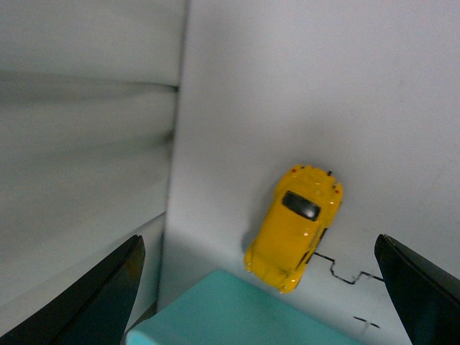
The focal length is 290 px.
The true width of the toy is 42 mm.
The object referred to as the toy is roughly 99 mm long.
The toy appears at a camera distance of 191 mm.
